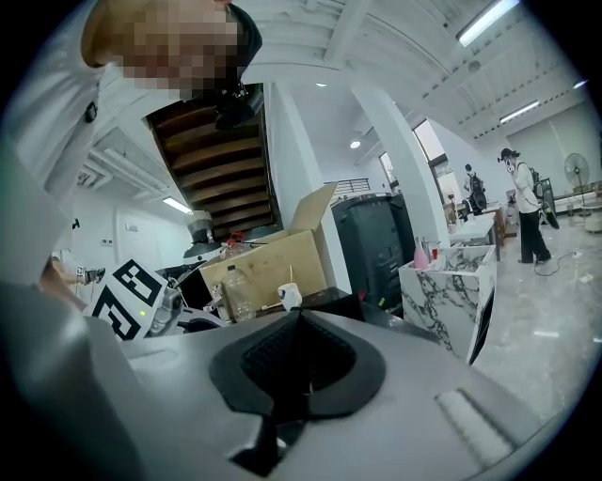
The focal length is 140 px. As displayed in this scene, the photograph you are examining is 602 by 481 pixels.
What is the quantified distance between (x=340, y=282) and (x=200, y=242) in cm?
158.1

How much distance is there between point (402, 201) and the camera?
3.973 feet

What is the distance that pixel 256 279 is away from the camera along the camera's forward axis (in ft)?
1.857

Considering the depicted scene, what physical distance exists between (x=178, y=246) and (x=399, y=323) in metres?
3.947

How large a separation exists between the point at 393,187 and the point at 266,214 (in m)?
5.175

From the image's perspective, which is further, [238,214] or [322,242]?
[238,214]

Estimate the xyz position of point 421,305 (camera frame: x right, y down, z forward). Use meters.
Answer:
(0.654, 0.354, 0.590)

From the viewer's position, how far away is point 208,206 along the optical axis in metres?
1.933

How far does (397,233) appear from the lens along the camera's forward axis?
1101 millimetres

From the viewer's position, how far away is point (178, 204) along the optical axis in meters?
2.338

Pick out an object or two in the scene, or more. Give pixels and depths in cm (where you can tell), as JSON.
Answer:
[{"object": "marble-faced block", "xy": [451, 291]}, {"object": "black bin", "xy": [376, 244], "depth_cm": 99.4}]

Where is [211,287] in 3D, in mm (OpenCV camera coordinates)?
(-379, 199, 532)

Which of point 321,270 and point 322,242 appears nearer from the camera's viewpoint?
point 321,270

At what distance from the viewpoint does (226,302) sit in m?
0.504

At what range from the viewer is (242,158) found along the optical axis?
1623mm

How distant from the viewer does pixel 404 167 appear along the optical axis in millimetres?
959

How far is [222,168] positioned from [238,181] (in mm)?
294

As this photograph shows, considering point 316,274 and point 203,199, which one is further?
point 203,199
